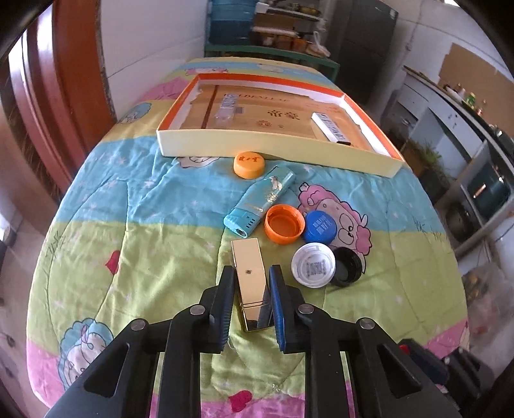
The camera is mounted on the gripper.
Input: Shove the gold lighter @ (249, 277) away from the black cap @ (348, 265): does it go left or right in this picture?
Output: left
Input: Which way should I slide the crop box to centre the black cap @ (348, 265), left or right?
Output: right
